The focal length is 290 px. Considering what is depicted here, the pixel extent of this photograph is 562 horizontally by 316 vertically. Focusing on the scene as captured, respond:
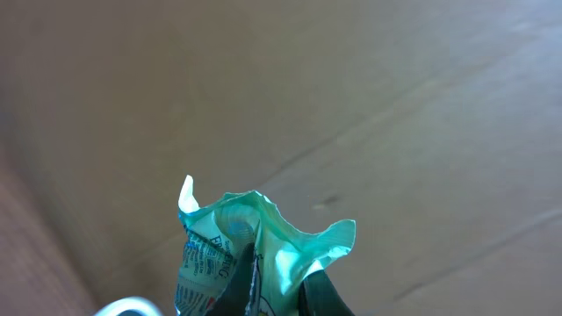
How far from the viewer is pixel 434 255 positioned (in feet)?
0.785

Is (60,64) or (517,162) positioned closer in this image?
(517,162)

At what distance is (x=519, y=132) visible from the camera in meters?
0.222

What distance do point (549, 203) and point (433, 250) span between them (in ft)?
0.304

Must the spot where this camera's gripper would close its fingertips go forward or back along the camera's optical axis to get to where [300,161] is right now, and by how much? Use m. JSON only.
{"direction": "forward", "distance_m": 0.157}

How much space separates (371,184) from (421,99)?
8.2cm

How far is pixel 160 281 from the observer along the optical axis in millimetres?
263

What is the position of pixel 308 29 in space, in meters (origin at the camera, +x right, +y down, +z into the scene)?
(0.027, -0.112, 0.250)

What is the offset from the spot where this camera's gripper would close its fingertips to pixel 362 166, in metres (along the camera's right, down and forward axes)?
(0.073, -0.026, 0.151)

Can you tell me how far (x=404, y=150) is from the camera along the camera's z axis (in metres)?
0.241

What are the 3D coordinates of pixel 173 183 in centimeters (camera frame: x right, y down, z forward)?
(-9.7, 2.5, 26.2)

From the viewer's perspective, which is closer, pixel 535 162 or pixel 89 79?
pixel 535 162

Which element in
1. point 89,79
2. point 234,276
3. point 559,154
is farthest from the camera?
point 89,79

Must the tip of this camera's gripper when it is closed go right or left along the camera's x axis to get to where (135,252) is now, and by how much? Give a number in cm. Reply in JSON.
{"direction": "left", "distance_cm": 13.3}

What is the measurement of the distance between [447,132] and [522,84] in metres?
0.066

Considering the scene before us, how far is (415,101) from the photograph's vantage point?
23.7 centimetres

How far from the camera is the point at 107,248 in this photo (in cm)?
26.7

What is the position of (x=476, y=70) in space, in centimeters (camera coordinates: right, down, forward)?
(15.9, -6.9, 22.6)

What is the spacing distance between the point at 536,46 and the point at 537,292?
193 mm

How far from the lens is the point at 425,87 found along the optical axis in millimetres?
234

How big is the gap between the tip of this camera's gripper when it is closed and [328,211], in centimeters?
16.1

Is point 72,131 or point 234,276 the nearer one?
point 234,276

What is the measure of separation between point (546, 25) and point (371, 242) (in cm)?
21.9

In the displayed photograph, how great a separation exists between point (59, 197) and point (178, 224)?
122mm

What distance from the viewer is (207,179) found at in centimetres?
25.9

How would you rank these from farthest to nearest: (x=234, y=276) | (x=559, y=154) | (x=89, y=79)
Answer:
(x=89, y=79)
(x=559, y=154)
(x=234, y=276)

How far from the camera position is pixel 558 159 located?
0.219m
